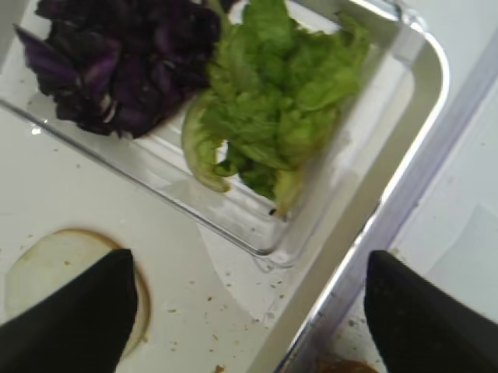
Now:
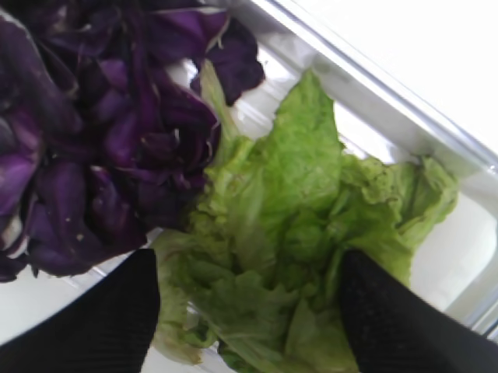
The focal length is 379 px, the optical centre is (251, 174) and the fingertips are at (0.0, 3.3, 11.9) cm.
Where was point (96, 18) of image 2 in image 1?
out of view
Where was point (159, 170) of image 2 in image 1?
[187, 54]
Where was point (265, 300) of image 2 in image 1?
[255, 108]
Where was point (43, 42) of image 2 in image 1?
out of view
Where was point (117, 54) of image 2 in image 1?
out of view
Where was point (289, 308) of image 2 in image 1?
[274, 116]
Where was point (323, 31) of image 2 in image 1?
out of view
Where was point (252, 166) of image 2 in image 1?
[238, 33]
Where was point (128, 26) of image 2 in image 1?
out of view
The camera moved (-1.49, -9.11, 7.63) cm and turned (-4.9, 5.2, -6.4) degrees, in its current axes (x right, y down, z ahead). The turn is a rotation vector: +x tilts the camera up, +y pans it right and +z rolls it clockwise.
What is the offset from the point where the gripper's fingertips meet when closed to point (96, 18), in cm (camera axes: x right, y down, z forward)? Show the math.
Same point in image 1: out of view, so can't triangulate
Depth ≈ 12.0 cm
Right of the camera = (x − centre x) × depth ÷ focal length = (96 − 251) × 12.0 ÷ 379 = -4.9 cm
Down from the camera = (y − centre y) × depth ÷ focal length = (18 − 174) × 12.0 ÷ 379 = -4.9 cm
Offset = (right, down, depth) − fingertips = (-4.9, -4.9, 12.0) − (0.0, 3.3, 11.9) = (-4.9, -8.2, 0.1) cm
Is that point where the fingertips would close? no
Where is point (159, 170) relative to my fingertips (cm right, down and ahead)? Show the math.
Same point in image 1: (187, 54)
Lens distortion: small
Without the rotation = (187, 54) rotated by (4.9, -5.2, 6.4) degrees = (165, 6)
Parallax in y = 6 − 170 = -164 px
Pixels from centre = 6 − 174 = -168 px
Depth = (focal length × move down − pixels from centre × move ahead) ÷ parallax = (379 × (-9.11) − (-168) × 7.63) ÷ (-164) = (-3452.69 − (-1281.84)) ÷ (-164) = -2170.85 ÷ (-164) = 13.2 cm
Right of the camera = (x − centre x) × depth ÷ focal length = (159 − 251) × 13.2 ÷ 379 = -3.2 cm
Down from the camera = (y − centre y) × depth ÷ focal length = (170 − 174) × 13.2 ÷ 379 = -0.1 cm
Offset = (right, down, depth) − fingertips = (-3.2, -0.1, 13.2) − (0.0, 3.3, 11.9) = (-3.2, -3.4, 1.3) cm
Is that point where the fingertips would close? no
